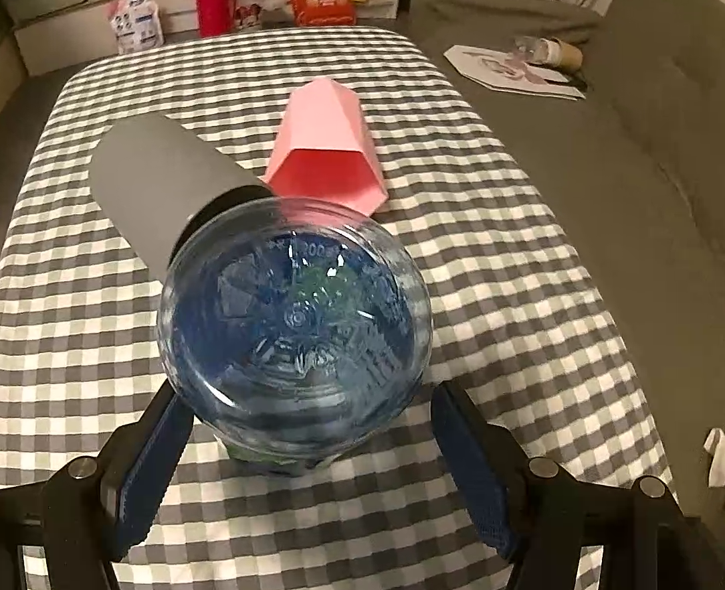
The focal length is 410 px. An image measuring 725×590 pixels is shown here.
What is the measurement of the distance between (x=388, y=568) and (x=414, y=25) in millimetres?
1053

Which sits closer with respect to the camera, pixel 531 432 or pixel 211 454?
pixel 211 454

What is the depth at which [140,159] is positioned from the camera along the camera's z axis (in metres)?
0.17

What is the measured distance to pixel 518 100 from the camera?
770 millimetres

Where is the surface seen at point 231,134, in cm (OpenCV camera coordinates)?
(-9.9, -12.3, 28.7)

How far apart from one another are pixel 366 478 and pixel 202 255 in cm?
12.8

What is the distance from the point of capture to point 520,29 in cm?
85.7

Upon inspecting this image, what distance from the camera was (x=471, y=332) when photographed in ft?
0.73

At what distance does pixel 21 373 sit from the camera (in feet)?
0.55

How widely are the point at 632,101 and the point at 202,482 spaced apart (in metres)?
1.12

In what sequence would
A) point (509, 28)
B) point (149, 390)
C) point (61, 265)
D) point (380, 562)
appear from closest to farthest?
1. point (380, 562)
2. point (149, 390)
3. point (61, 265)
4. point (509, 28)

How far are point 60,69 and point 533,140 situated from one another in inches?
72.52

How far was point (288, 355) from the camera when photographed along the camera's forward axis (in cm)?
10.0

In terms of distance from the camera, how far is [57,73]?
47.74 inches

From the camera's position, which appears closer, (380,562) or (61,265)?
(380,562)

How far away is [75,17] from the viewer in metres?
1.08

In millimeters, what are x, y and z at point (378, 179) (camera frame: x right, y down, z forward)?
(9, -62, 218)

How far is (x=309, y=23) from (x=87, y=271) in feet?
5.26

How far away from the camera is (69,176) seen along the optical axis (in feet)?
0.81

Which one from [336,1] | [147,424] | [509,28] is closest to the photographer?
[147,424]

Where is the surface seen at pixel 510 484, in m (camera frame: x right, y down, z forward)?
(0.031, 0.039, 0.075)

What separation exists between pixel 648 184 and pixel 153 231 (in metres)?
0.92

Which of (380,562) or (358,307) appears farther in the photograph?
(380,562)
